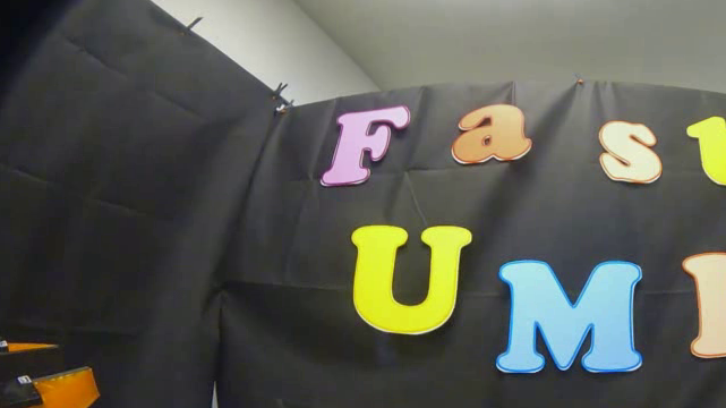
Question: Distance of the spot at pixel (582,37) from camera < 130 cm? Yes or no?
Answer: no

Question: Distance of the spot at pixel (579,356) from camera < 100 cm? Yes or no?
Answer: yes

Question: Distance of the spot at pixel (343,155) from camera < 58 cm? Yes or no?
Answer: no

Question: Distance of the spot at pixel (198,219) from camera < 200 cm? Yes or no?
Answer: yes

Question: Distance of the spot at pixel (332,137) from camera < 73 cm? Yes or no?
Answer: no

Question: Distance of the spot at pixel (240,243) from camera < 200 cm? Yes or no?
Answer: yes

